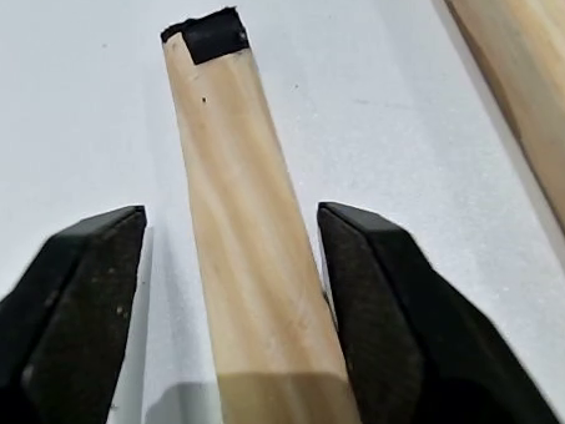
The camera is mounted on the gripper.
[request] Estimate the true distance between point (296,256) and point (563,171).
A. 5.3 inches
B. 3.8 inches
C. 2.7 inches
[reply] C.
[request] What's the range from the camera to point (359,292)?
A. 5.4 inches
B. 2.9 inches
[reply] B.
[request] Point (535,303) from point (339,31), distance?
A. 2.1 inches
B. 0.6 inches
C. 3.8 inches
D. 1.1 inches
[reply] C.
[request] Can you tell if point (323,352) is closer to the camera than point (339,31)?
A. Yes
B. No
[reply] A.
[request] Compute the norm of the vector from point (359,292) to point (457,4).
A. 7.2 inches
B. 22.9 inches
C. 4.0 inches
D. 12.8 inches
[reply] C.
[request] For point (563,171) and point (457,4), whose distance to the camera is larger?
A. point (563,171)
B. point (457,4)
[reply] B.
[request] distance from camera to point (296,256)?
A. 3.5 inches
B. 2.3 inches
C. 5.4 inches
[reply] A.
